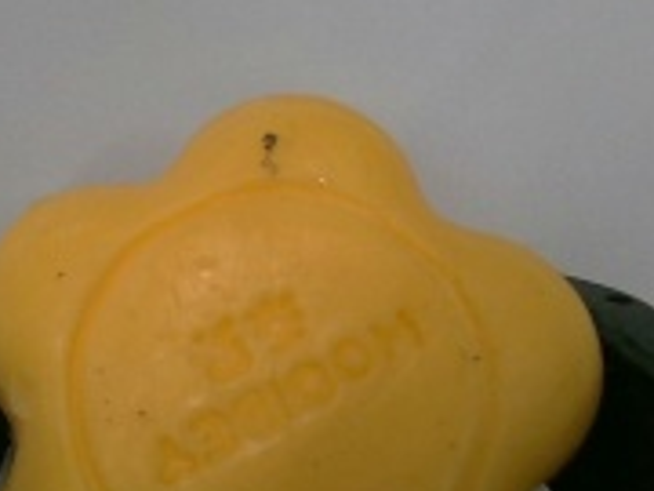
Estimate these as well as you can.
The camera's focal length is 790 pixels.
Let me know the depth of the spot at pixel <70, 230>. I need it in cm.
roughly 7.0 cm
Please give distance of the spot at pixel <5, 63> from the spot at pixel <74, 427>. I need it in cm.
roughly 7.6 cm
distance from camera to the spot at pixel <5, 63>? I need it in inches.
roughly 4.6 in
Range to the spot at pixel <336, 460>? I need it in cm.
roughly 6.3 cm
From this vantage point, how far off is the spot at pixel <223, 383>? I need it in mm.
roughly 63 mm
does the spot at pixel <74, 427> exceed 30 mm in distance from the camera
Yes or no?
yes
